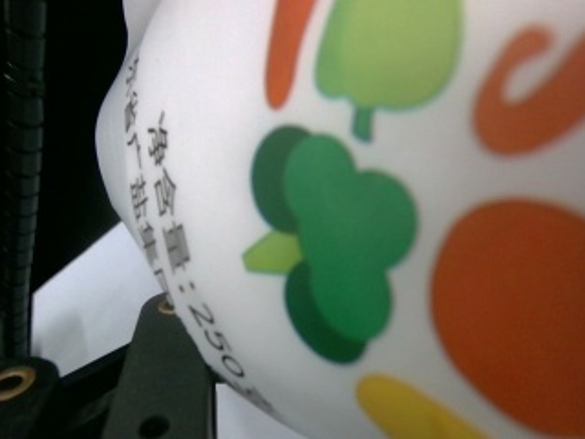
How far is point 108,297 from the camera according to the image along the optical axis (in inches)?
11.53

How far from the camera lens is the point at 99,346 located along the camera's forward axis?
0.254 meters

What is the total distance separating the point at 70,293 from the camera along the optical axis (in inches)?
13.07

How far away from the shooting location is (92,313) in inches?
11.34

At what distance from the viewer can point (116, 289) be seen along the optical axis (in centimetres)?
29.6

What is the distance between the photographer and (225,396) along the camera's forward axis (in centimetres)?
17.6
